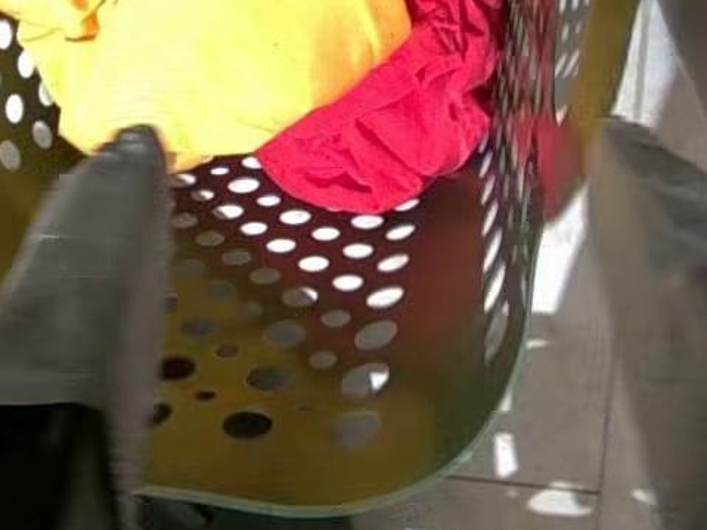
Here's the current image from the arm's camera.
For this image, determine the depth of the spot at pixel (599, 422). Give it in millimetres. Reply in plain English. From the viewpoint of this photo, the spot at pixel (599, 422) is 620 mm away.
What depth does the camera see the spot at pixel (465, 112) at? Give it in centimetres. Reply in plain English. The distance from the camera to the spot at pixel (465, 112) is 42.3 cm.
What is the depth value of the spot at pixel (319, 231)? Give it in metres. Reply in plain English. From the lens, the spot at pixel (319, 231) is about 0.465 m away.
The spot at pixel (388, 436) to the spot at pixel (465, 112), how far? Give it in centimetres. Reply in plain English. A string stretched from the spot at pixel (388, 436) to the spot at pixel (465, 112) would measure 16.0 cm.
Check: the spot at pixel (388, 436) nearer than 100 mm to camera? No
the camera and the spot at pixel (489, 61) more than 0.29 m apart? Yes
